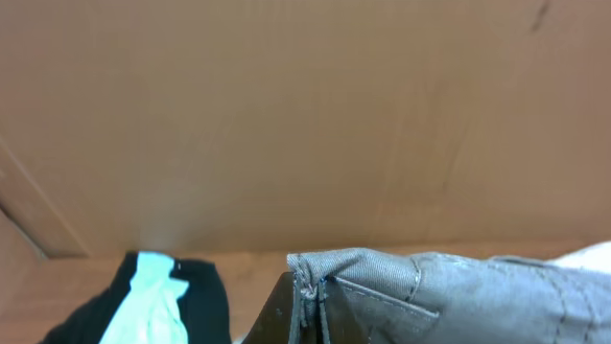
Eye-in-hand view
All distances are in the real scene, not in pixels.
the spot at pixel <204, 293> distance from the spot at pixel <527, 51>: 75.5 cm
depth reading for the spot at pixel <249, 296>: 74.1 cm
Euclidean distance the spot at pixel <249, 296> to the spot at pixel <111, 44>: 54.3 cm
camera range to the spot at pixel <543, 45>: 53.0 cm
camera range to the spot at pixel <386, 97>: 56.9 cm
